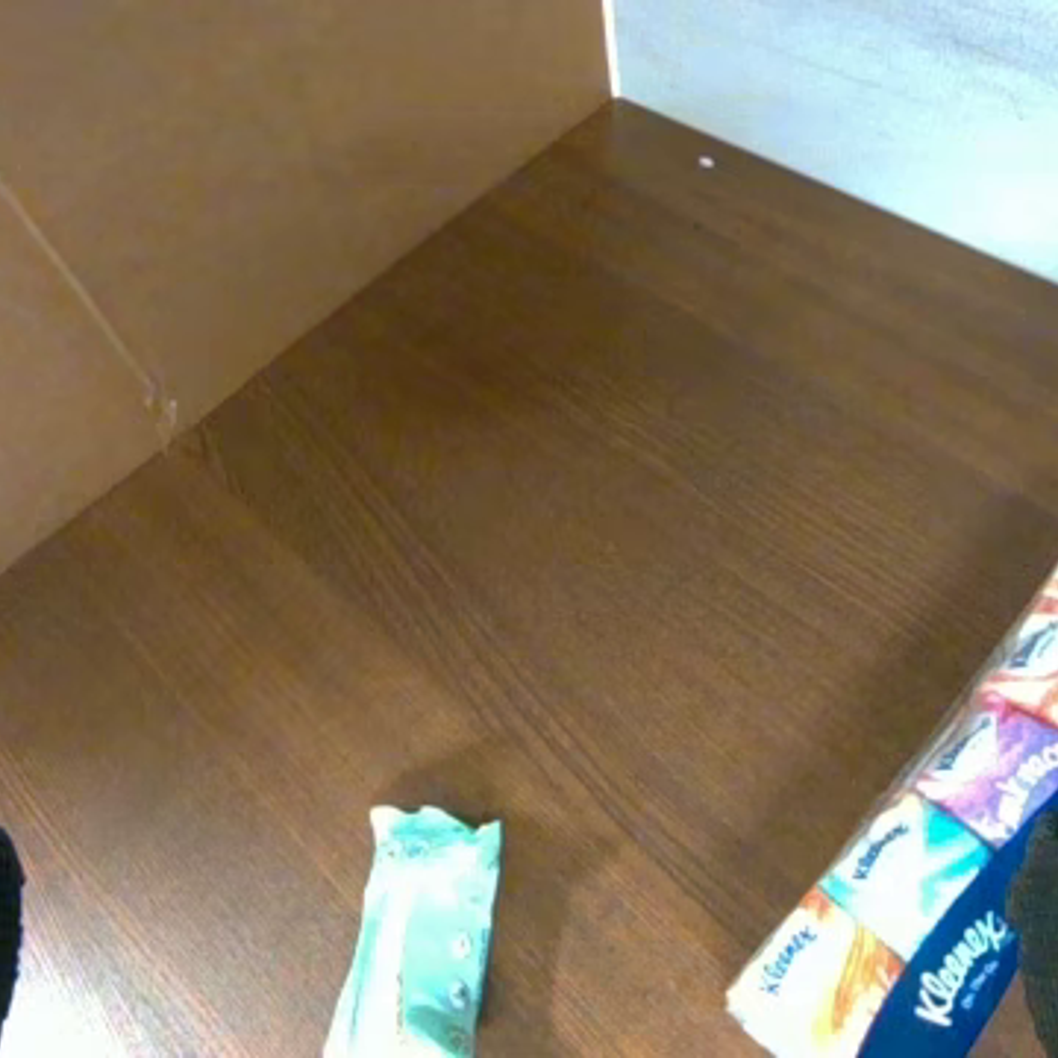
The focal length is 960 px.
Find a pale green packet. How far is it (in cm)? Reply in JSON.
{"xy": [418, 968], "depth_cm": 38.1}
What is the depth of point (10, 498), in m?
0.554
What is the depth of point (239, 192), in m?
0.554
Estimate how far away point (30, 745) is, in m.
0.510
